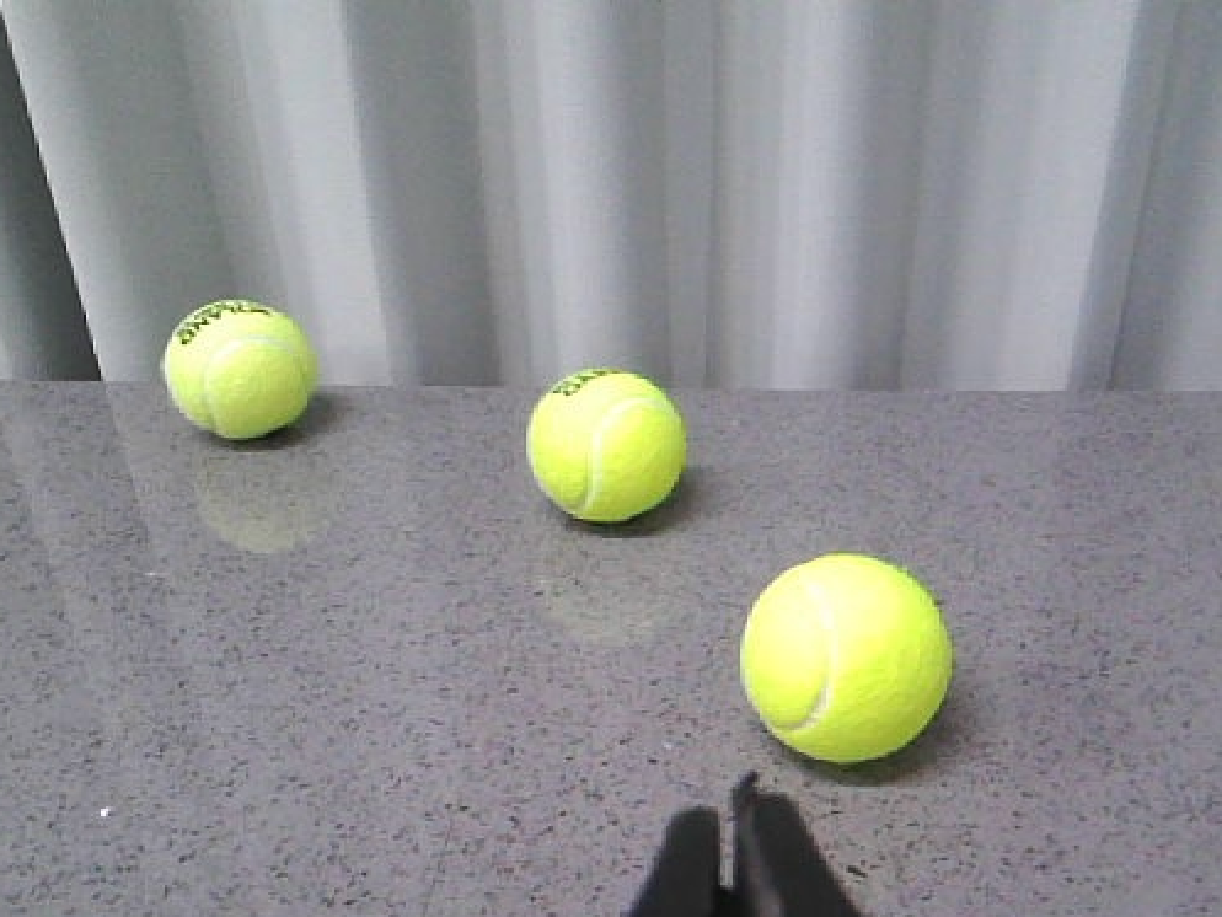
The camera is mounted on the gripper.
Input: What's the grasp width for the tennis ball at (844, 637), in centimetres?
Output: 6.6 cm
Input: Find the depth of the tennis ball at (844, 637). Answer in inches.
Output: 14.3 in
